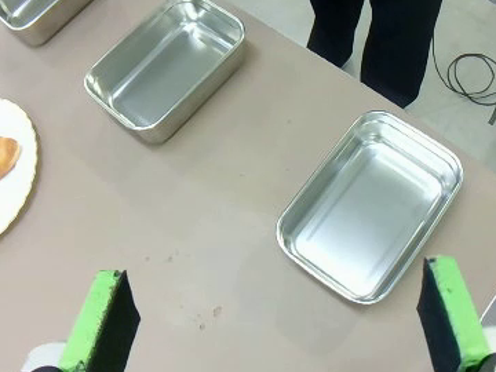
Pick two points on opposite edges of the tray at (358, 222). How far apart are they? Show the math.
True size ≈ 13.7 cm
Edges: (318, 168), (422, 243)
Apparent size = √((422 − 318)² + (243 − 168)²) = 128 px
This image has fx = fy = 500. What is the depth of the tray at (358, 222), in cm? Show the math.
Depth = focal length × true size / apparent size = 500 × 13.7 / 128 = 53.5 cm
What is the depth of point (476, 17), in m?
1.712
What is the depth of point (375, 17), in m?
1.148
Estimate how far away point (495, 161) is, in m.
1.480
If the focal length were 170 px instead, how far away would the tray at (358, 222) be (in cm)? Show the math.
Depth = focal length × true size / apparent size = 170 × 13.7 / 128 = 18.2 cm
